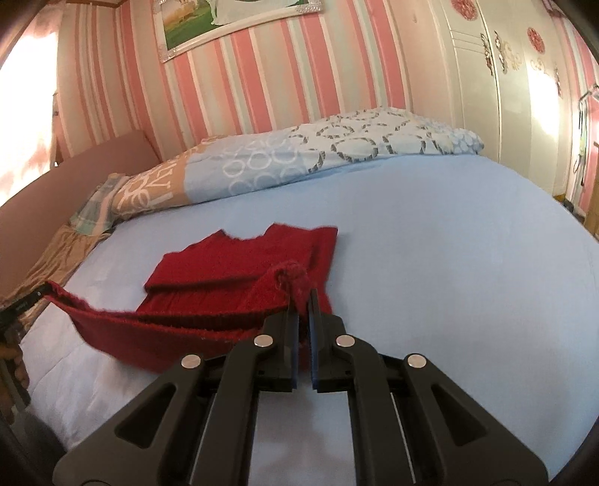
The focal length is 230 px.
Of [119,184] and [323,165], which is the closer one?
[323,165]

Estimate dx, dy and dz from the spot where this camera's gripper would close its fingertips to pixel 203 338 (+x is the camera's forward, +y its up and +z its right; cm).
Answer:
(5.4, -5.4, -8.8)

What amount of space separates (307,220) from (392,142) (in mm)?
490

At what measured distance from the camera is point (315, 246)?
17.34 inches

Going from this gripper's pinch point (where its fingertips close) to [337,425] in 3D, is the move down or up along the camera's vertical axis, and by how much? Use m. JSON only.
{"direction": "down", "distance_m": 0.158}

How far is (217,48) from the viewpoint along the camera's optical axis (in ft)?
4.041

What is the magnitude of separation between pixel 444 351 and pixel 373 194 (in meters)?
0.467

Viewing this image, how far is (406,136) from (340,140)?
266 millimetres

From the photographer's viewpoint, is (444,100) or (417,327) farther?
(444,100)

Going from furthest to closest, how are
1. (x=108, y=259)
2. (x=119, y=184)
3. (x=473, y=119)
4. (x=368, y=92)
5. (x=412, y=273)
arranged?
(x=368, y=92) > (x=119, y=184) > (x=473, y=119) > (x=108, y=259) > (x=412, y=273)

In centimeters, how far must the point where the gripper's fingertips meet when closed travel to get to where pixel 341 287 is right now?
24.1

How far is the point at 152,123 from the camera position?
5.116 feet

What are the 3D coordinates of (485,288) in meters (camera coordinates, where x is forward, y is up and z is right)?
(0.266, -0.077, 0.285)

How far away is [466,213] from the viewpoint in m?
0.434

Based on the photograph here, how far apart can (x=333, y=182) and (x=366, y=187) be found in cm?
12.4

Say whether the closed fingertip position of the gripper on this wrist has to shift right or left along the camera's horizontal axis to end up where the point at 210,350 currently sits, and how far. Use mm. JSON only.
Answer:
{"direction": "left", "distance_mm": 83}

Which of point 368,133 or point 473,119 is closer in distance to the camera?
point 368,133

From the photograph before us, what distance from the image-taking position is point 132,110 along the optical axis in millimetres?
1456

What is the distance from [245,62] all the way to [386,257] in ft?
5.675

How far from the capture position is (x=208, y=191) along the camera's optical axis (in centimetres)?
85.0

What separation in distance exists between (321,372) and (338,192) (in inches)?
24.97

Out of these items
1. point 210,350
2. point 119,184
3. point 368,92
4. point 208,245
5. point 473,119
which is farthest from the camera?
point 368,92

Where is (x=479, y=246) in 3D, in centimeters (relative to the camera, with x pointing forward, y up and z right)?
(33.9, -1.5, 33.9)

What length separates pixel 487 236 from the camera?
13.99 inches

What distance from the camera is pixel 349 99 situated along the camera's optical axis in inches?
57.37

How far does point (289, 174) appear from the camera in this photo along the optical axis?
0.802m

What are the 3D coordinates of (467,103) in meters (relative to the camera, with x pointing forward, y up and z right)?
(0.877, 0.770, 0.949)
